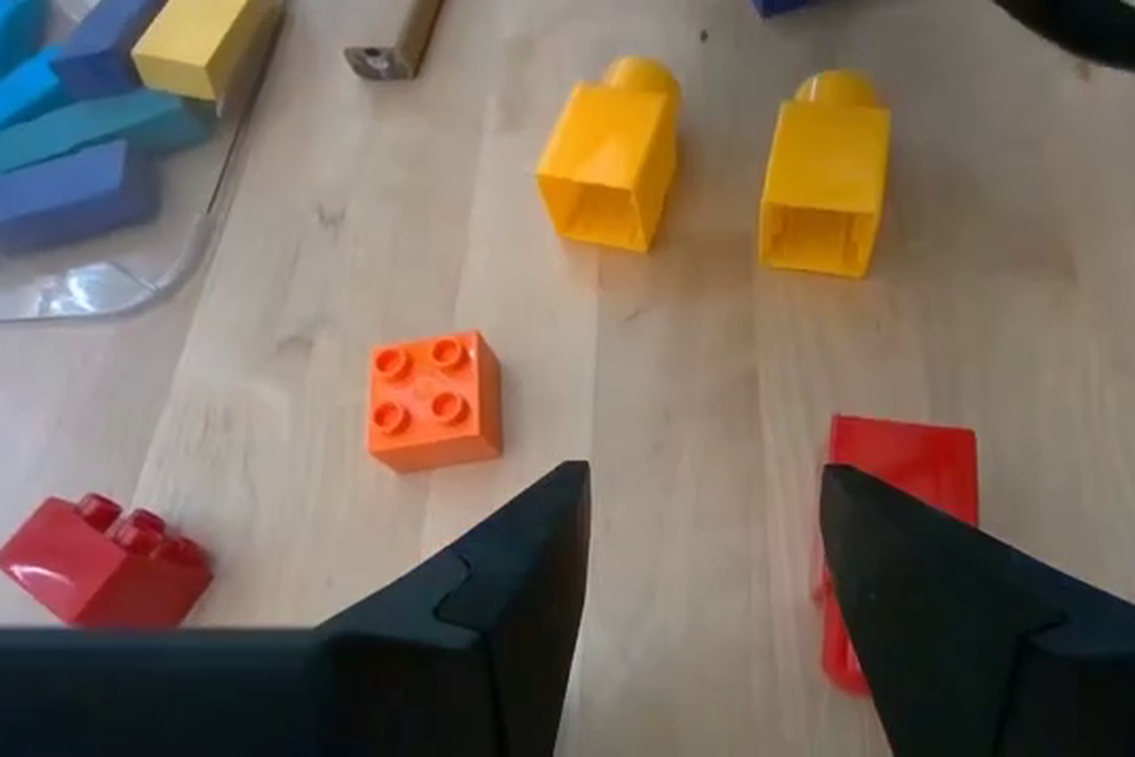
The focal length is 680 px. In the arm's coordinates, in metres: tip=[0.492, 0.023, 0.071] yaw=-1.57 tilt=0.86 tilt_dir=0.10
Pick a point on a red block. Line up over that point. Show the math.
Red block: pixel (118, 575)
Spot straight below the gripper: (718, 596)
Error right in the image ~ -0.143 m
Error up in the image ~ 0.002 m
Image right, in the arm's axes = (cos(yaw), sin(yaw)) = (cos(-1.57), sin(-1.57)) = (0.001, -1.000)
Image up, in the arm's axes = (-sin(yaw), cos(yaw)) = (1.000, 0.001)
Move = error right * image right + error up * image up = -0.143 * (0.001, -1.000) + 0.002 * (1.000, 0.001) = (0.002, 0.143) m
Target = tip + move = (0.492, 0.023) + (0.002, 0.143) = (0.494, 0.166) m
Distance to move = sqrt(0.002**2 + 0.143**2) = 0.143 m
Lined up already (within 0.02 m)? 0.143 >= 0.02, so no
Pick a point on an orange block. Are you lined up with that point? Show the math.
Orange block: pixel (436, 430)
Spot straight below the gripper: (718, 596)
Error right in the image ~ -0.072 m
Error up in the image ~ 0.040 m
Image right, in the arm's axes = (cos(yaw), sin(yaw)) = (cos(-1.57), sin(-1.57)) = (0.001, -1.000)
Image up, in the arm's axes = (-sin(yaw), cos(yaw)) = (1.000, 0.001)
Move = error right * image right + error up * image up = -0.072 * (0.001, -1.000) + 0.040 * (1.000, 0.001) = (0.040, 0.072) m
Target = tip + move = (0.492, 0.023) + (0.040, 0.072) = (0.532, 0.095) m
Distance to move = sqrt(0.040**2 + 0.072**2) = 0.082 m
Lined up (within 0.02 m)? 0.082 >= 0.02, so no
